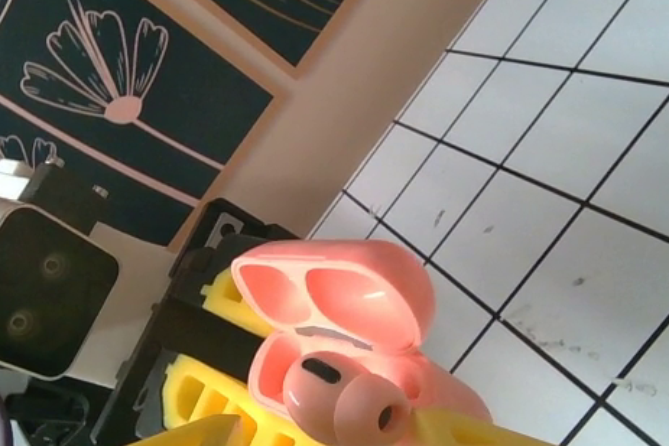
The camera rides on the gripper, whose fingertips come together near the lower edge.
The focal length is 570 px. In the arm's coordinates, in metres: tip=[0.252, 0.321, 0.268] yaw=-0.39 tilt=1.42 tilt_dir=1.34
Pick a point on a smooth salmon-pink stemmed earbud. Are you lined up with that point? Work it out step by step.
Smooth salmon-pink stemmed earbud: pixel (343, 404)
Spot straight below the gripper: (324, 440)
Offset right in the picture ≈ 0.006 m
Offset up in the picture ≈ 0.004 m
Picture right, in the arm's axes = (cos(yaw), sin(yaw)) = (cos(-0.39), sin(-0.39)) = (0.925, -0.380)
Picture up, in the arm's axes = (-sin(yaw), cos(yaw)) = (0.380, 0.925)
Move = offset right · picture right + offset up · picture up = 0.006 · (0.925, -0.380) + 0.004 · (0.380, 0.925) = (0.007, 0.001) m
New position = tip + move = (0.252, 0.321) + (0.007, 0.001) = (0.259, 0.322) m
Length of the move = √(0.007² + 0.001²) = 0.007 m
Lined up (within 0.02 m)? 0.007 < 0.02, so yes
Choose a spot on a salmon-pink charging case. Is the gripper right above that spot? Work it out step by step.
Salmon-pink charging case: pixel (356, 299)
Spot straight below the gripper: (324, 440)
Offset right in the picture ≈ 0.006 m
Offset up in the picture ≈ 0.031 m
Picture right, in the arm's axes = (cos(yaw), sin(yaw)) = (cos(-0.39), sin(-0.39)) = (0.925, -0.380)
Picture up, in the arm's axes = (-sin(yaw), cos(yaw)) = (0.380, 0.925)
Move = offset right · picture right + offset up · picture up = 0.006 · (0.925, -0.380) + 0.031 · (0.380, 0.925) = (0.017, 0.026) m
New position = tip + move = (0.252, 0.321) + (0.017, 0.026) = (0.269, 0.347) m
Length of the move = √(0.017² + 0.026²) = 0.031 m
Lined up (within 0.02 m)? 0.031 ≥ 0.02, so no
